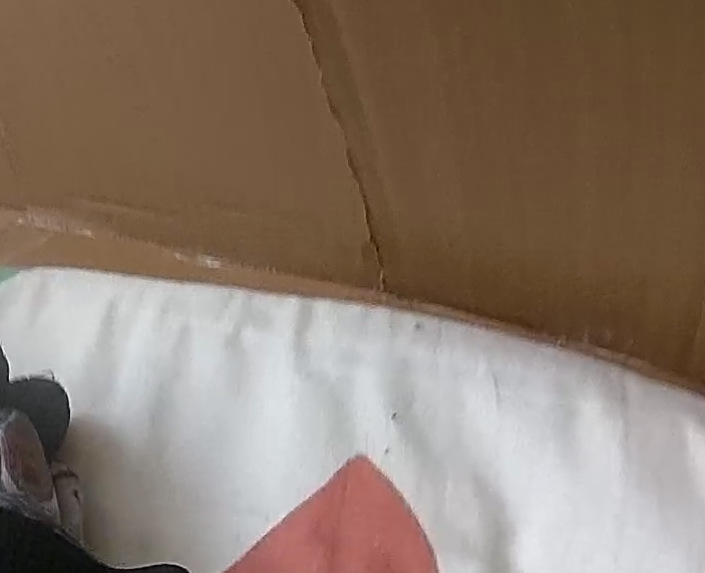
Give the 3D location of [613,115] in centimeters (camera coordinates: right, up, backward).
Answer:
(6.9, 4.6, -18.5)

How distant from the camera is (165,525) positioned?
20.2 cm

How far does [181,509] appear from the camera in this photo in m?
0.206

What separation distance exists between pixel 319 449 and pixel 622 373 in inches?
3.81

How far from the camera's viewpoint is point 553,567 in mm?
178

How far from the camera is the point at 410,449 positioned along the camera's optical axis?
212mm

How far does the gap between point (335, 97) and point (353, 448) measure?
0.357 ft

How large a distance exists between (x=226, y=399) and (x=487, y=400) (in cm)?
8.3

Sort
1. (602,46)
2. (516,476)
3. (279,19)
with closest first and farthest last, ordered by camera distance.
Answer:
(602,46)
(516,476)
(279,19)

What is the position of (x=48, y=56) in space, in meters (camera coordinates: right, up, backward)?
(-0.125, 0.105, -0.298)

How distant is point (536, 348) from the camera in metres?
0.235

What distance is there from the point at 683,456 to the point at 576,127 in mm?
92

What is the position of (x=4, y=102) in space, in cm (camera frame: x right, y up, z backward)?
(-16.4, 9.7, -33.6)

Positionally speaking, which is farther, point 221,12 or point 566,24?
point 221,12

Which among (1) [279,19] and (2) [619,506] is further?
(1) [279,19]

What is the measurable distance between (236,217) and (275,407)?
10.0cm

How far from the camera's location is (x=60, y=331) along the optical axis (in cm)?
27.3

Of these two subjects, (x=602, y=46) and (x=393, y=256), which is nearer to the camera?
(x=602, y=46)

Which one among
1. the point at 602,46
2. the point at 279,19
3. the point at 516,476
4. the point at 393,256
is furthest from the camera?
the point at 393,256

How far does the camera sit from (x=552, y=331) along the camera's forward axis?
25.1cm

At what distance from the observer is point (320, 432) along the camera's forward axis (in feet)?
0.722

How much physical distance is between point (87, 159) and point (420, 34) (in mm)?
193

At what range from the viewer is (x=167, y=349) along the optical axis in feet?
0.844
